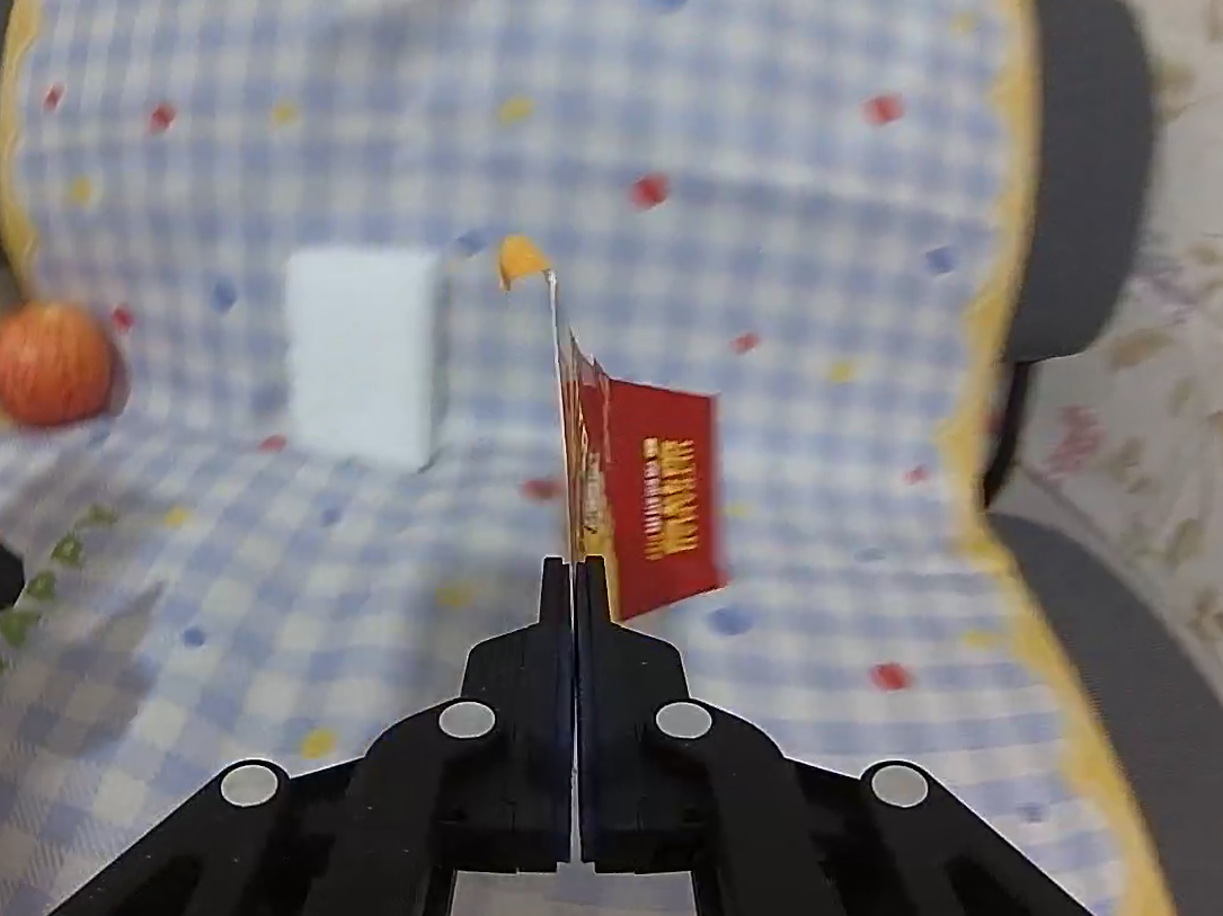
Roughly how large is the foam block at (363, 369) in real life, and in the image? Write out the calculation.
Physical span ≈ 10.0 cm
Edges: (362, 459), (365, 247)
Span in the image = √((365 - 362)² + (459 - 247)²) = 212 px
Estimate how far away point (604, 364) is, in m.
0.349
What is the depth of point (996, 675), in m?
0.239
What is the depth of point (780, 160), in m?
0.307
